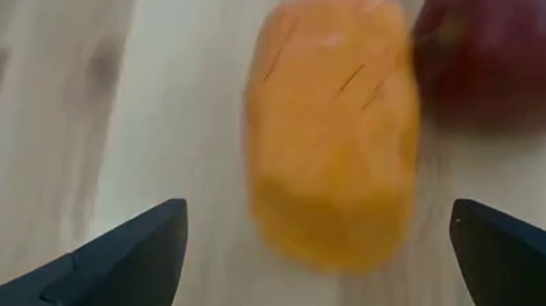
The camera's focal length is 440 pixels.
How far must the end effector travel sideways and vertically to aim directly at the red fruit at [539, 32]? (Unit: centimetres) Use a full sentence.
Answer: The alignment correction needed for the red fruit at [539, 32] in the gripper's frame is 6.4 cm to the right and 4.3 cm up.
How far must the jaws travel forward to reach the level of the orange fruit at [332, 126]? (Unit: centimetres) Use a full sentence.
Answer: The gripper's remaining advance to be level with the orange fruit at [332, 126] is 1.7 cm.
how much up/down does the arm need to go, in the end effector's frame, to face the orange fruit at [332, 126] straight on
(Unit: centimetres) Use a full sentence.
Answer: In the gripper frame, the vertical correction needed to align with the orange fruit at [332, 126] is 1.9 cm up.
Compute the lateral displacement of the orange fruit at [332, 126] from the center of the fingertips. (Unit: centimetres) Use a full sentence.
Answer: The left/right displacement of the orange fruit at [332, 126] relative to the tool tip is 0.2 cm to the right.
